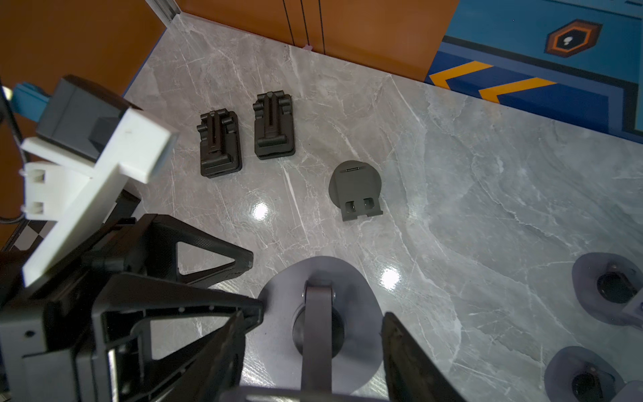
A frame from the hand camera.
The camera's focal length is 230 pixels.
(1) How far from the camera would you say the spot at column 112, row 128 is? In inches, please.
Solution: about 4.4 inches
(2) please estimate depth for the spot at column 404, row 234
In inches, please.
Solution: about 13.7 inches
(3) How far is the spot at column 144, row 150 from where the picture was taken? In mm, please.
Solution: about 115 millimetres
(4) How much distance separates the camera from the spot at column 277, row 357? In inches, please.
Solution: about 5.9 inches
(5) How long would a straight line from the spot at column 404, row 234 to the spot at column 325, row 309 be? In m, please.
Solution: about 0.253 metres
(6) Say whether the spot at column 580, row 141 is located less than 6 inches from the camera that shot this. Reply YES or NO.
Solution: NO
